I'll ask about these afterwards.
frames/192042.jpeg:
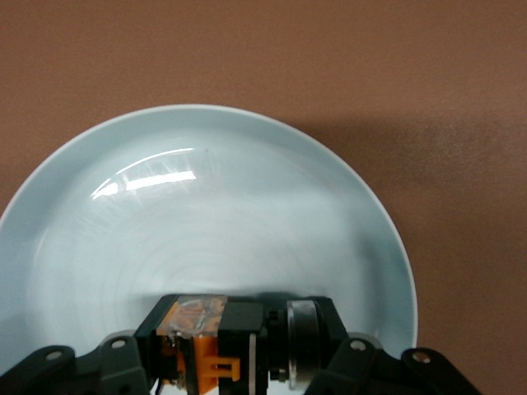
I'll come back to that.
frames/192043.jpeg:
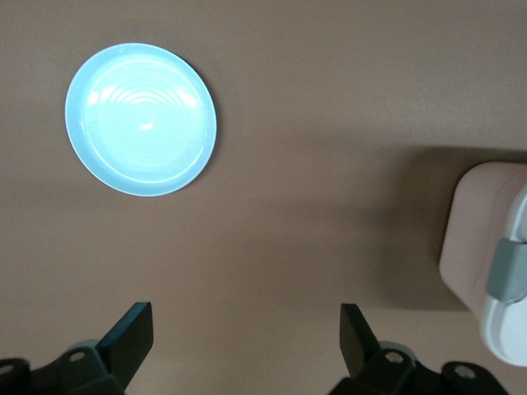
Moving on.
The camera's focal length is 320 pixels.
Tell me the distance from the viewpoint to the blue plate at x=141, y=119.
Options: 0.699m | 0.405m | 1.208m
0.405m

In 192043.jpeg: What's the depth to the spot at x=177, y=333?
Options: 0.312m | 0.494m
0.494m

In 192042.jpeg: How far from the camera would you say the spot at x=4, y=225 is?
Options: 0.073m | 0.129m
0.129m

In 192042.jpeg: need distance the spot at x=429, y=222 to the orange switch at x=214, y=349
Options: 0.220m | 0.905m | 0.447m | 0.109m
0.109m

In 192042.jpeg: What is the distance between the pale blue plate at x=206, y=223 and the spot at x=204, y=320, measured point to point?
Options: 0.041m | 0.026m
0.041m

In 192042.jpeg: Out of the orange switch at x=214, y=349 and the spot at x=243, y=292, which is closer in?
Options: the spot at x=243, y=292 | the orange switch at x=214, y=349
the orange switch at x=214, y=349

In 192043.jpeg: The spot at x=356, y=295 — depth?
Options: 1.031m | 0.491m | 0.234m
0.491m

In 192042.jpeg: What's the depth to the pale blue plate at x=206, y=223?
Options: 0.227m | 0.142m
0.142m

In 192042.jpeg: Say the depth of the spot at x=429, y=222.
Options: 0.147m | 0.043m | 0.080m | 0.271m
0.147m

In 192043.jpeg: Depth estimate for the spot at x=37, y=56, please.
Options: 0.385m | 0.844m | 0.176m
0.385m

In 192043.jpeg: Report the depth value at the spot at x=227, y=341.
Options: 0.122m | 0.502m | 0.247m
0.502m

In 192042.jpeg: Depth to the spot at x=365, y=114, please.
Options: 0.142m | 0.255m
0.142m

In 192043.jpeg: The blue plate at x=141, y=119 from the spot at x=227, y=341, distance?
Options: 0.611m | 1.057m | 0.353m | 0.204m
0.353m

